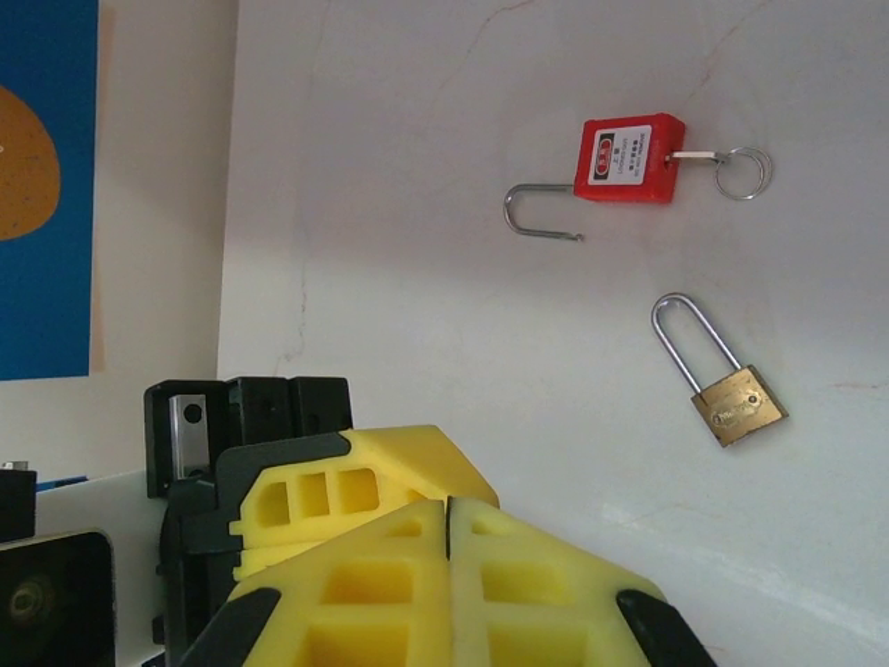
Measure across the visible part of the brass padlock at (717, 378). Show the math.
Physical span ≈ 7.4 cm
Endpoints: (661, 299), (755, 430)
Apparent span = sqrt((755 - 661)^2 + (430 - 299)^2) = 161 px
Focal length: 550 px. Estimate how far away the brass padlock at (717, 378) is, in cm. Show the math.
Distance = focal length * physical span / apparent span = 550 * 7.4 / 161 = 25.3 cm
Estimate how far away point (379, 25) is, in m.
0.431
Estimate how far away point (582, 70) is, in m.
0.300
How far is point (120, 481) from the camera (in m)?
0.155
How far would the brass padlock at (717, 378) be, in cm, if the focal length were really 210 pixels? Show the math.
Distance = focal length * physical span / apparent span = 210 * 7.4 / 161 = 9.7 cm
